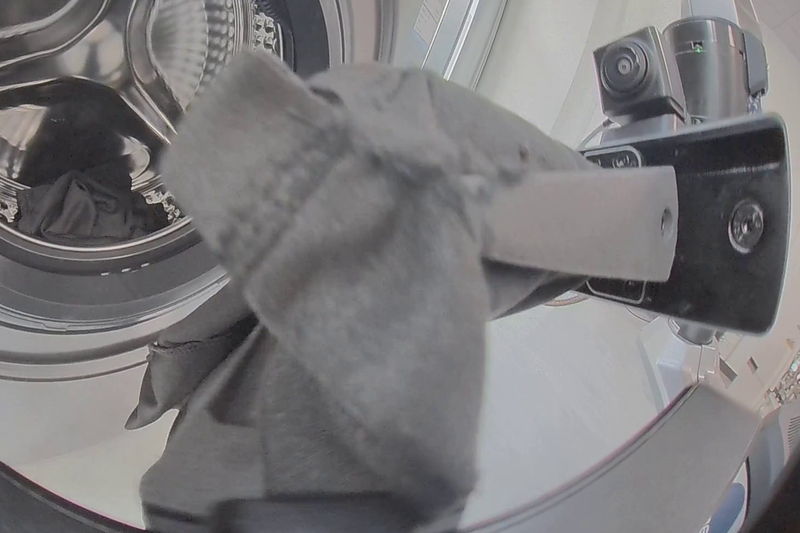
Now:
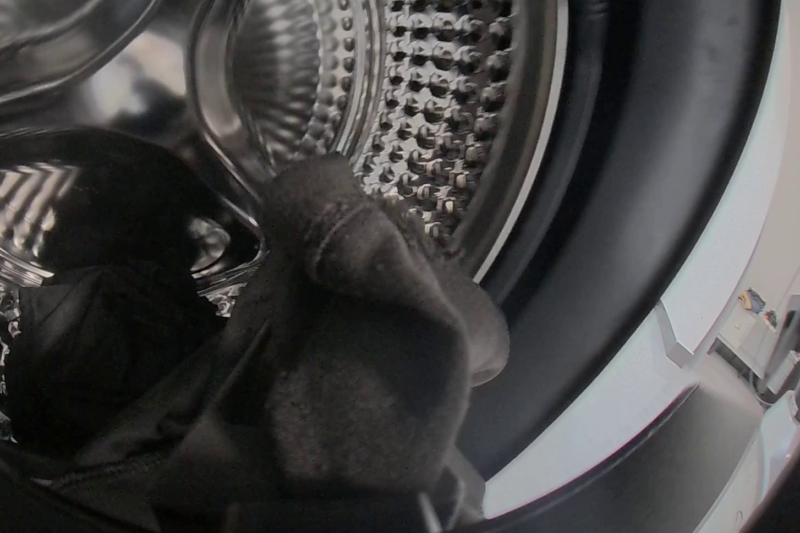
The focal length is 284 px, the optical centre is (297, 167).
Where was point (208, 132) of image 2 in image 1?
[137, 80]
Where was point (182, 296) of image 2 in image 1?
[124, 184]
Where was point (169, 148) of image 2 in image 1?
[115, 91]
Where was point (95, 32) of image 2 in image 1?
[70, 22]
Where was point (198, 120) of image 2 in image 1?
[132, 73]
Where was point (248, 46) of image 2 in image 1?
[159, 26]
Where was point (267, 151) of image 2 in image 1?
[174, 91]
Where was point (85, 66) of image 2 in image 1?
[64, 42]
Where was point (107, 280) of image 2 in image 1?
[77, 175]
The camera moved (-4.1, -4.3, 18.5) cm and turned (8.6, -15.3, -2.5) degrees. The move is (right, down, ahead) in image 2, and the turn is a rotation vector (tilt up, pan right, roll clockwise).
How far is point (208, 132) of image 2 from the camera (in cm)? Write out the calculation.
In image 1: (137, 80)
Lens distortion: too large to triangulate
Depth ≈ 23.6 cm
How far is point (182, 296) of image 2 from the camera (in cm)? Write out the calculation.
In image 1: (124, 184)
Lens distortion: too large to triangulate
Depth ≈ 25.1 cm
